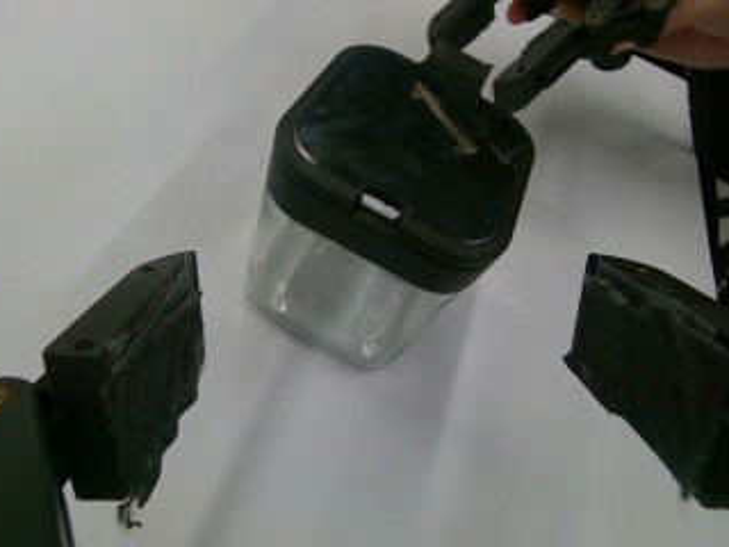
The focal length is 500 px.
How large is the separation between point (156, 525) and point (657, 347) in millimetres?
147

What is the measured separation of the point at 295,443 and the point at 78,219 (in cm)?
12.6

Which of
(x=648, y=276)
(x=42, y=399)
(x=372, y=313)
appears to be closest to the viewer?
(x=42, y=399)

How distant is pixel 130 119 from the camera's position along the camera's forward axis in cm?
23.4

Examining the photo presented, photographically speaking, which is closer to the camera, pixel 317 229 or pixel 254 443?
pixel 317 229

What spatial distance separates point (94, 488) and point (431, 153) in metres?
0.120

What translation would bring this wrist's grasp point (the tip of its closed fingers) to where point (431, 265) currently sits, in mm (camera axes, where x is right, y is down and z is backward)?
(14, -4, -24)

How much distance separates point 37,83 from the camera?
22.9cm

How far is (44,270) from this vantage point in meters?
0.181

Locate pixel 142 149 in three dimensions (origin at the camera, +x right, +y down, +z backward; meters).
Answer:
(-0.104, -0.058, -0.226)

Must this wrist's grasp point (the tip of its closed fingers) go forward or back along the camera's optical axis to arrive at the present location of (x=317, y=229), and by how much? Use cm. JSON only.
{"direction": "forward", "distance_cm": 3.0}

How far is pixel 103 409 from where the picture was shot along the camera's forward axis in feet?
0.211

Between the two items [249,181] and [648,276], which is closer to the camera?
[648,276]

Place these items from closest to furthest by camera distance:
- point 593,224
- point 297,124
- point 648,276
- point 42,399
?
1. point 42,399
2. point 648,276
3. point 297,124
4. point 593,224

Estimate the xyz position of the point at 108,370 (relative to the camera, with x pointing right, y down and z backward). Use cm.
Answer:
(-3.4, 1.3, -6.4)

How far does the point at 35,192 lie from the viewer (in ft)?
0.649

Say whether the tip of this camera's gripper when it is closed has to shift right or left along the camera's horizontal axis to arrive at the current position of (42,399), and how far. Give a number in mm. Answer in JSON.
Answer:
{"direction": "left", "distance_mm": 48}

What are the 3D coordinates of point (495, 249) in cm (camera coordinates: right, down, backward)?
(3.6, -0.7, -14.0)

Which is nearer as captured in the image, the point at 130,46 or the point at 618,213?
the point at 130,46

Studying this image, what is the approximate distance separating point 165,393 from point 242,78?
235 mm

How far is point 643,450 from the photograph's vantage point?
0.221m

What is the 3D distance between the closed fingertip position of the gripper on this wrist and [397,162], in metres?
0.046

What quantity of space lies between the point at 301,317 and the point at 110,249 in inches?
3.29

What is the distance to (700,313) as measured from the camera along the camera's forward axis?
76 millimetres

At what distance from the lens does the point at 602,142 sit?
0.348 meters

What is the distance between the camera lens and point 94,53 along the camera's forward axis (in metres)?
0.250

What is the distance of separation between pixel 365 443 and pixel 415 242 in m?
0.089
